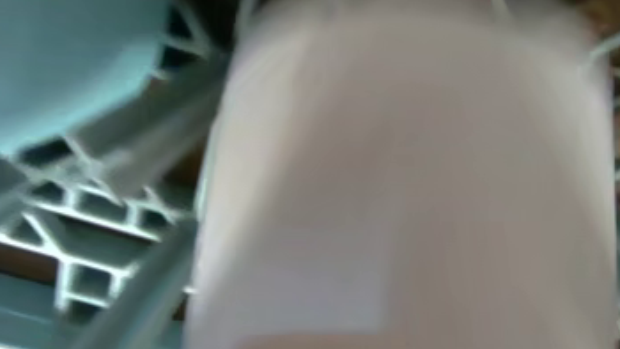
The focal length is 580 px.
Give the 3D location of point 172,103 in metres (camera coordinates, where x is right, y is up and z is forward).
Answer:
(-0.036, 0.019, 0.164)

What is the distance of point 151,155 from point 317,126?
0.09 meters

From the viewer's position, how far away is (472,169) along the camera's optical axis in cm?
7.8

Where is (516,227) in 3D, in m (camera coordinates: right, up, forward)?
(0.029, -0.007, 0.076)

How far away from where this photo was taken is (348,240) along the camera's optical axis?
0.08 metres

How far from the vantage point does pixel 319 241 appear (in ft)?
0.26

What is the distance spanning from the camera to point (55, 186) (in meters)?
0.19

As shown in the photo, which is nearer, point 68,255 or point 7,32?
point 7,32

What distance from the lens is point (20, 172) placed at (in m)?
0.19

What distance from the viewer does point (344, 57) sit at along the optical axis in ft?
0.29

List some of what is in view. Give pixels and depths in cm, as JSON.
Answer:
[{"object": "pale pink cup", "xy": [406, 236], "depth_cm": 7.5}]

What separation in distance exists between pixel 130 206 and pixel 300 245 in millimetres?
118

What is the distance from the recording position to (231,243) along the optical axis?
0.285ft

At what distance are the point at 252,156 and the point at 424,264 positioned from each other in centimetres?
3.2

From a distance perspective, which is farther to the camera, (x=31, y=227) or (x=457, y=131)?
(x=31, y=227)

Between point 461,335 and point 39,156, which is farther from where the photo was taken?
point 39,156

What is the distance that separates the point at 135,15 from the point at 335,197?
85 millimetres

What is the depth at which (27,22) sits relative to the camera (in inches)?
4.41
